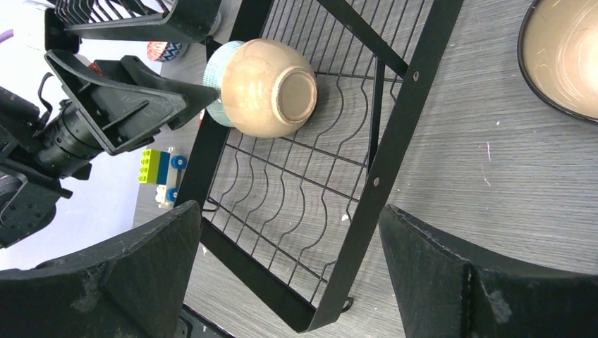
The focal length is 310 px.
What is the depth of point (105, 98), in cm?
27.8
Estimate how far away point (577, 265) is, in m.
0.210
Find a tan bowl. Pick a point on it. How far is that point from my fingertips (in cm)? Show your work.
Where the fingertips would meet: pixel (289, 209), depth ≈ 14.9 cm
Tan bowl: pixel (271, 88), depth ≈ 30.5 cm
Ahead = object depth − fingertip depth = 30.5 − 14.9 = 15.6 cm
Right of the fingertips ≈ -2.0 cm
Down from the fingertips ≈ -10.3 cm
Distance = √(ahead² + right² + down²) = √(15.6² + (-2.0)² + (-10.3)²) = 18.8 cm
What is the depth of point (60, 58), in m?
0.257
